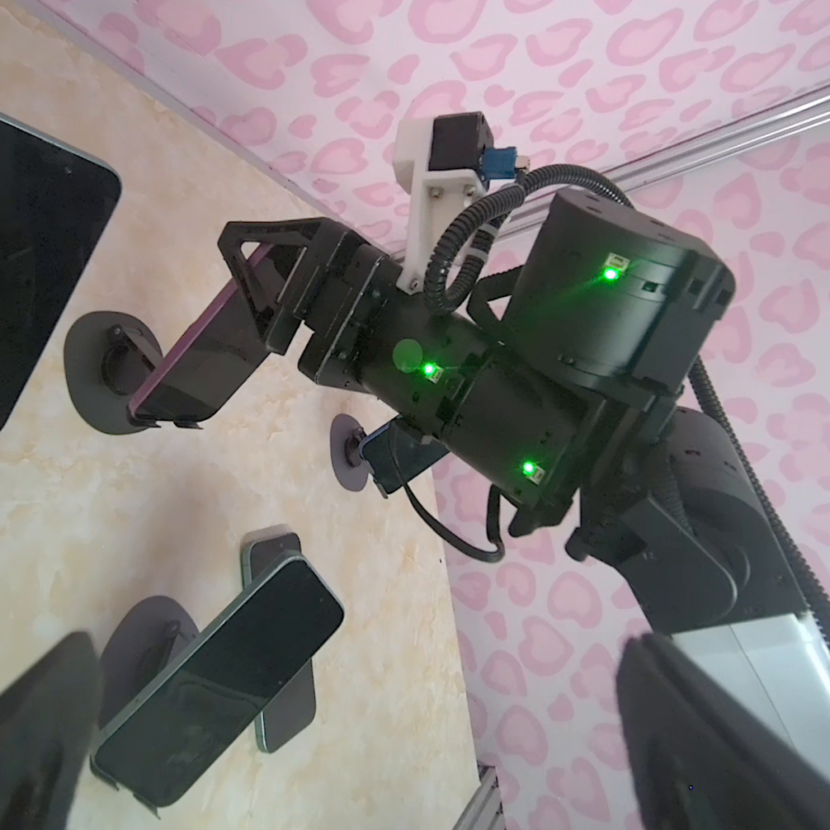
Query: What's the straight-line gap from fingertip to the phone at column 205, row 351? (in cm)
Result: Around 26.2 cm.
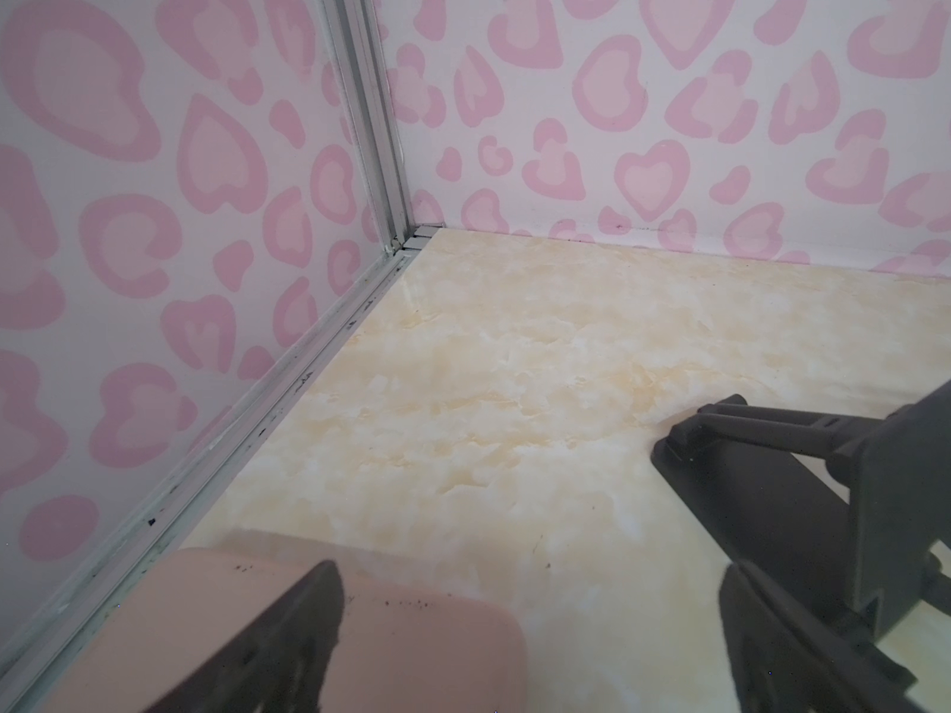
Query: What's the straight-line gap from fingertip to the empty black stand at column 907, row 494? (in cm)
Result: Around 14.3 cm.
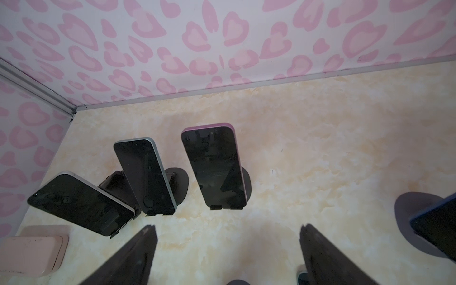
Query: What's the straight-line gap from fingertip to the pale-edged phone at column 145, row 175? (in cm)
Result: Around 22.8 cm.
